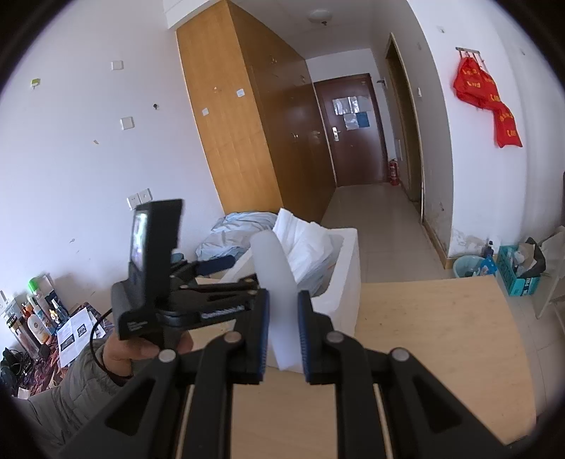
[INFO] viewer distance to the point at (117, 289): 0.166 meters
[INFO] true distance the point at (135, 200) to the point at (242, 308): 1.329 meters
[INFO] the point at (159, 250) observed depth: 0.140 meters
